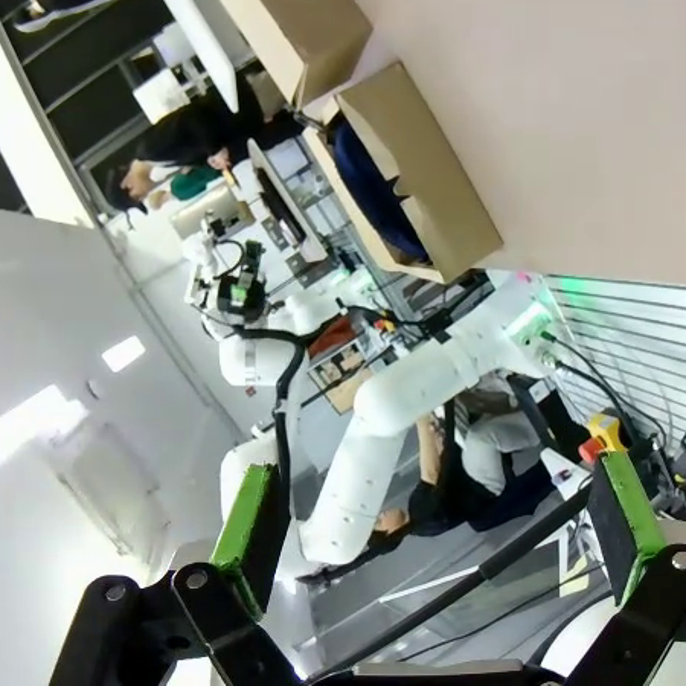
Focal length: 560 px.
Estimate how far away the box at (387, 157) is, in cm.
61.2
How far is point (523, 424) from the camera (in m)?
3.04
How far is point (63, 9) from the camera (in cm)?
280.0
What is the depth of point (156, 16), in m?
5.52
